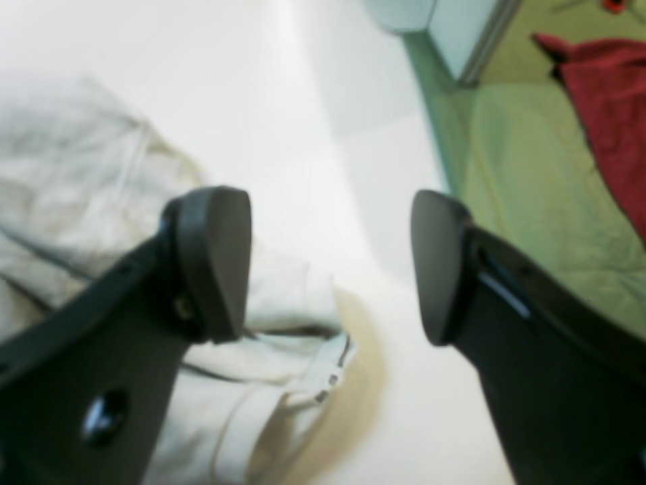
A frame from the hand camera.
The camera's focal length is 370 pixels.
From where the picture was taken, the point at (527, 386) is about 6.8 cm away.
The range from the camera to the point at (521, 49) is 44.8 cm.
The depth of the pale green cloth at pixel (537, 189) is 34.6 cm.
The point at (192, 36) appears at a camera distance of 40.7 cm.
